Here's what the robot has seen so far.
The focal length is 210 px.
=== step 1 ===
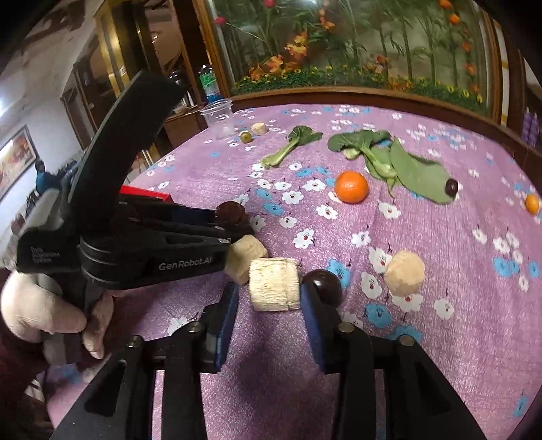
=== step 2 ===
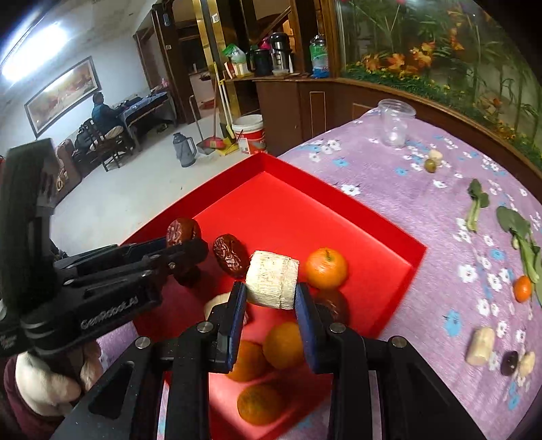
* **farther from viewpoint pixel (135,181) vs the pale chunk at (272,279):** pixel (135,181)
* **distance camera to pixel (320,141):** 0.339 metres
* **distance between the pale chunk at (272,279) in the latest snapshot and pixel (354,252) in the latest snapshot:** 0.111 metres
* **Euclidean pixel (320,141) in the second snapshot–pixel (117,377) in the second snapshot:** 0.392 metres
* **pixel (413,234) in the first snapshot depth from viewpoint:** 0.155 metres
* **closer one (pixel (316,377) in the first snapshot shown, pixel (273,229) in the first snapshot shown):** pixel (316,377) in the first snapshot shown
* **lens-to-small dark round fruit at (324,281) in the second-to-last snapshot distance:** 0.124 metres
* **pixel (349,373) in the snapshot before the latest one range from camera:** 0.052 metres
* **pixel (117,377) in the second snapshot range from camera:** 0.044 metres
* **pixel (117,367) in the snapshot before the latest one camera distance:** 0.048 metres
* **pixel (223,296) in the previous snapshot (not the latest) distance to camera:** 0.103 metres
